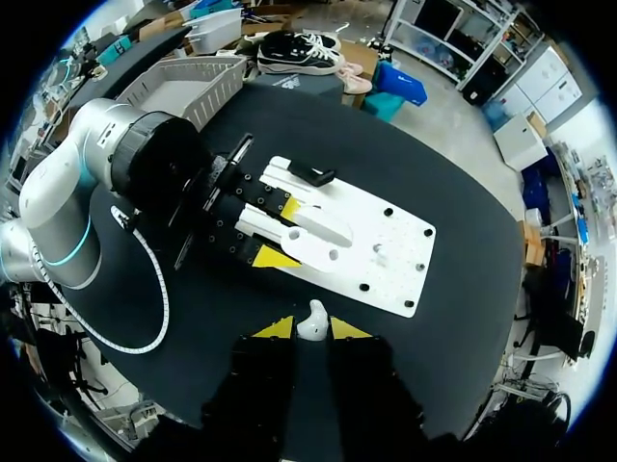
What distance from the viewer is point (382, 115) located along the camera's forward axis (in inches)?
38.94

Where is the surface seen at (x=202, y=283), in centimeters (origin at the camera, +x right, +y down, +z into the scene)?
(-16.1, 6.1, 26.3)

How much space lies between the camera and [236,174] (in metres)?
0.155

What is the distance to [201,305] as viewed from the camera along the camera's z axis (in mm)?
257

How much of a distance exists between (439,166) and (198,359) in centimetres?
56.9

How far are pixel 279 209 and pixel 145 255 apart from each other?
0.926 ft

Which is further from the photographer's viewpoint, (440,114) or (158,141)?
(440,114)

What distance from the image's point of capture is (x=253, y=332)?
0.849 ft

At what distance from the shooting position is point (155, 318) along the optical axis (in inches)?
9.54

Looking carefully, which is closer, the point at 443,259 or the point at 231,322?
the point at 231,322

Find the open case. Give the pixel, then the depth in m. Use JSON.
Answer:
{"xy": [313, 237], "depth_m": 0.154}

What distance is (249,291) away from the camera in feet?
0.881

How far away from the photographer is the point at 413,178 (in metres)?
0.329

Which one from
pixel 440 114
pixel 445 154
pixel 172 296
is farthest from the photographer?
pixel 440 114

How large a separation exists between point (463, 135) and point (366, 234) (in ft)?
6.860

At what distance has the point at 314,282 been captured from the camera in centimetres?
27.3

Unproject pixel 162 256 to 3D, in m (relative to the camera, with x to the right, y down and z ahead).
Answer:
(-0.242, 0.024, 0.262)

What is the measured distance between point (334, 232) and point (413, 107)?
192.7 centimetres
